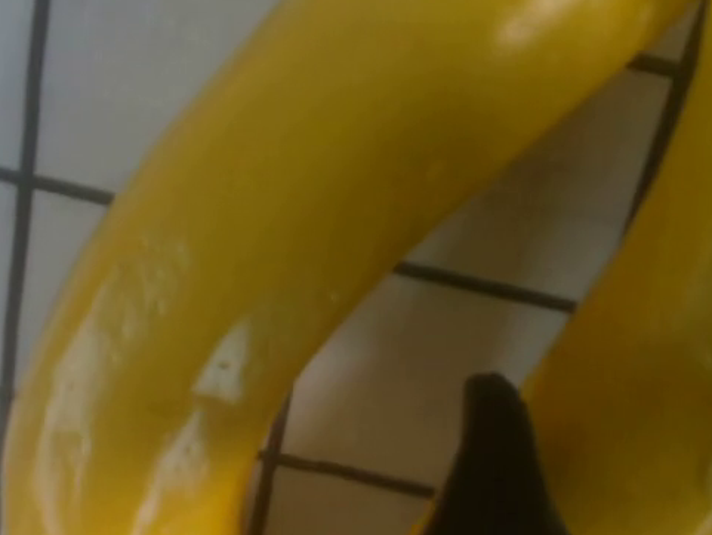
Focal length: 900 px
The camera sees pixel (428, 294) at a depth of 14.8 cm.
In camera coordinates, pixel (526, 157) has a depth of 14.0 cm.
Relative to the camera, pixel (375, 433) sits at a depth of 15.6 cm.
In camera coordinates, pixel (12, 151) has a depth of 14.8 cm.
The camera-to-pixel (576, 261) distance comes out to 14.3 cm.
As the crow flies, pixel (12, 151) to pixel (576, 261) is 9.3 cm.
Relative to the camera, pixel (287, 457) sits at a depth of 16.0 cm.
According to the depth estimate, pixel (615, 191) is 13.9 cm from the camera.
